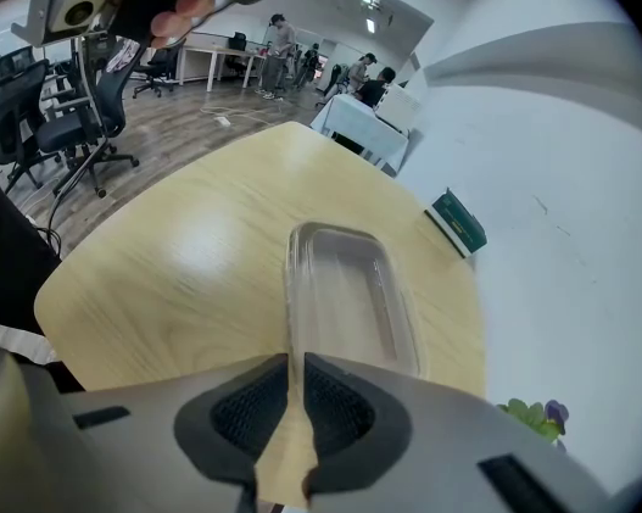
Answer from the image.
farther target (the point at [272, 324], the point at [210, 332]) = the point at [272, 324]
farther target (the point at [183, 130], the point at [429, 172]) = the point at [183, 130]
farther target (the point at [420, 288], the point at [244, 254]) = the point at [420, 288]
